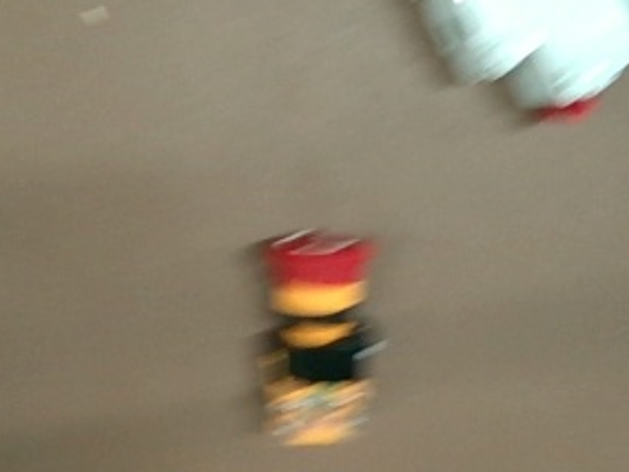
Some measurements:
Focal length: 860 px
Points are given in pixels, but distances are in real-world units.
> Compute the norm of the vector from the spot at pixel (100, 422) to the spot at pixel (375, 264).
0.128 m
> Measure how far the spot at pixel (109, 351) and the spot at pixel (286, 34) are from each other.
0.139 m
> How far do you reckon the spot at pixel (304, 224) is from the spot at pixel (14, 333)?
0.122 m
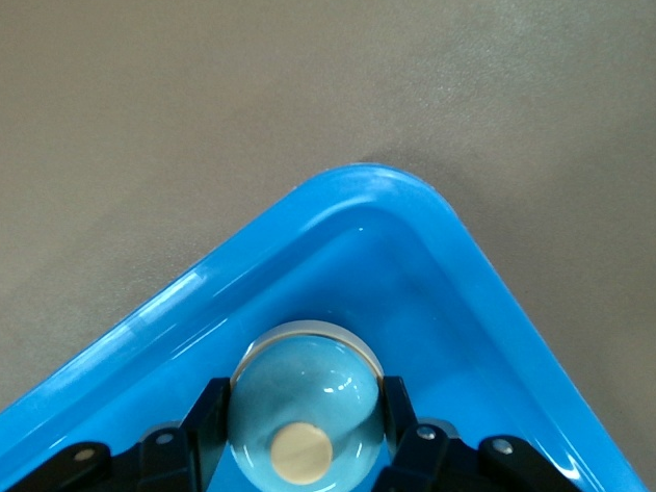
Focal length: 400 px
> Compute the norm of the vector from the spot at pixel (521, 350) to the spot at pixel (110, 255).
0.170 m
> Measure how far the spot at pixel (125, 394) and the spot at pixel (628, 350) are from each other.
0.222 m
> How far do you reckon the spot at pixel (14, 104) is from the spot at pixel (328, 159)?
0.134 m
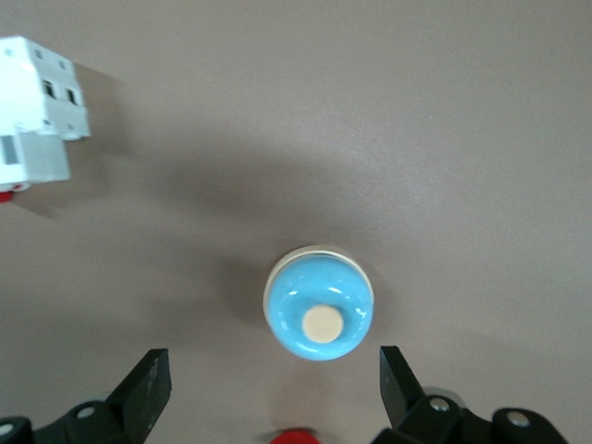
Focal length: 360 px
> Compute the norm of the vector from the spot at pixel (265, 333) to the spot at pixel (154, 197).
0.106 m
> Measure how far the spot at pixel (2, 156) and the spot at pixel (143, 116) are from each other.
0.070 m
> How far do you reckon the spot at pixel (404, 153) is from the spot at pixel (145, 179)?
0.150 m
